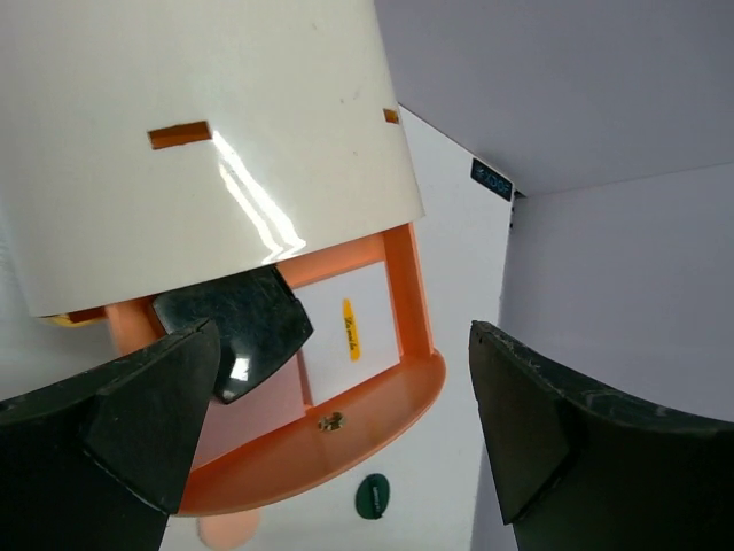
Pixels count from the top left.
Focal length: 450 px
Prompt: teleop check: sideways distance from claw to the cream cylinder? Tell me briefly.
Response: 5.3 centimeters to the left, roughly.

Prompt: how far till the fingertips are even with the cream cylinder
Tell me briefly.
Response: Something like 6.7 centimeters.

